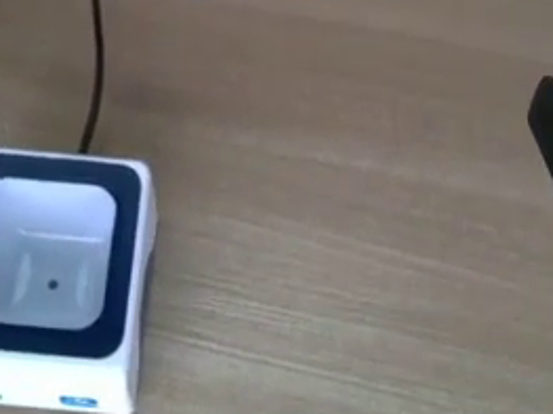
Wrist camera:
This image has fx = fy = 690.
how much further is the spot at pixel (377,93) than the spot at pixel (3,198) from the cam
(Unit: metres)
0.140
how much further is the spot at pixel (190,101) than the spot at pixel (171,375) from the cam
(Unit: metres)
0.071
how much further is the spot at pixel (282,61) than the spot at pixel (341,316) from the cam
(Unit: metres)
0.065
